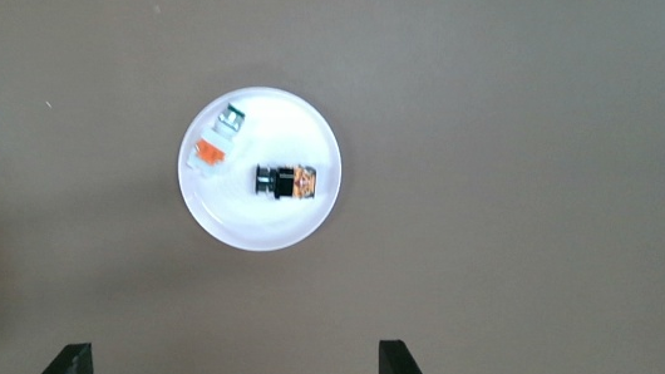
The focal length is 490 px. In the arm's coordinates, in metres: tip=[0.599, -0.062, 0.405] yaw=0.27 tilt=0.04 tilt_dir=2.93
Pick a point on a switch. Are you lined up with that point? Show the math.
Switch: at (285, 182)
Where the gripper would land: (268, 193)
Offset right in the image: about 0.019 m
Offset up in the image: about 0.013 m
Image right, in the arm's axes = (cos(yaw), sin(yaw)) = (cos(0.27), sin(0.27)) = (0.964, 0.267)
Image up, in the arm's axes = (-sin(yaw), cos(yaw)) = (-0.267, 0.964)
Move = offset right * image right + offset up * image up = 0.019 * (0.964, 0.267) + 0.013 * (-0.267, 0.964) = (0.015, 0.018) m
New position = tip + move = (0.599, -0.062) + (0.015, 0.018) = (0.614, -0.044) m
Distance to move = sqrt(0.015^2 + 0.018^2) = 0.023 m
Lined up (within 0.02 m)? 0.023 >= 0.02, so no
